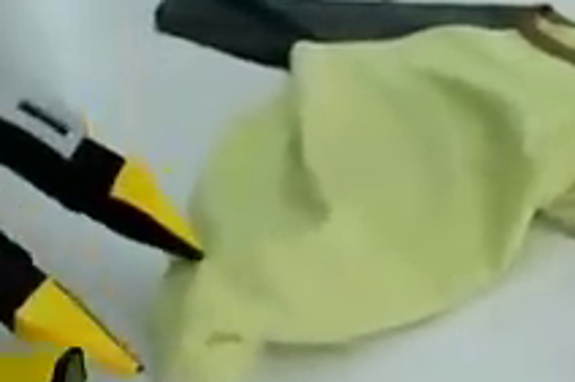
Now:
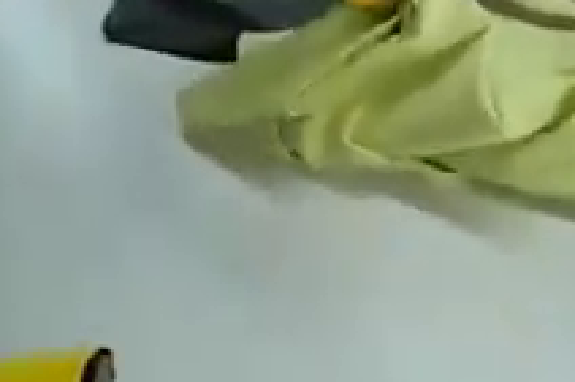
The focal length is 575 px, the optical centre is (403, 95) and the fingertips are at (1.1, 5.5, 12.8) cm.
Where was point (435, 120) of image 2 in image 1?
[475, 149]
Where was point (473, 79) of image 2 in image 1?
[513, 113]
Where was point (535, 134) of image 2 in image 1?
[569, 172]
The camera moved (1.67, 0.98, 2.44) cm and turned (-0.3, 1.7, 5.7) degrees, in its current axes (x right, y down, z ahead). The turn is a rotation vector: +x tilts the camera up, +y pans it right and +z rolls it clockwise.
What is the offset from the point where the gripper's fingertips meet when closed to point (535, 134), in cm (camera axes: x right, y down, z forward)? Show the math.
In image 1: (569, 172)
Lens distortion: too large to triangulate
Estimated depth ≈ 22.9 cm
Right of the camera ≈ 5.4 cm
Down from the camera ≈ 1.6 cm
From the fingertips = (right, down, depth) - fingertips = (5.4, 1.6, 22.9) - (1.1, 5.5, 12.8) = (4.3, -3.9, 10.1) cm
Would closing now pinch that exact spot? no
